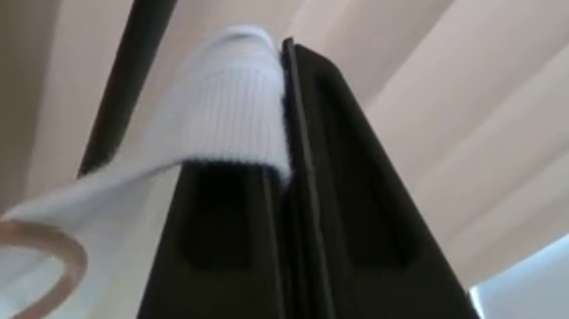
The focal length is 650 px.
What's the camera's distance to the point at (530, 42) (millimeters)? 773 millimeters
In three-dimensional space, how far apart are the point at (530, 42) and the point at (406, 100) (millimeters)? 162 millimeters
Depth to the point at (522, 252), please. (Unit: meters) 1.317 meters
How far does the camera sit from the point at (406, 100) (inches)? 33.6 inches
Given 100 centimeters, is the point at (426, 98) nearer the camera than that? yes
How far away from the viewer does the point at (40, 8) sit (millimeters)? 623 millimeters
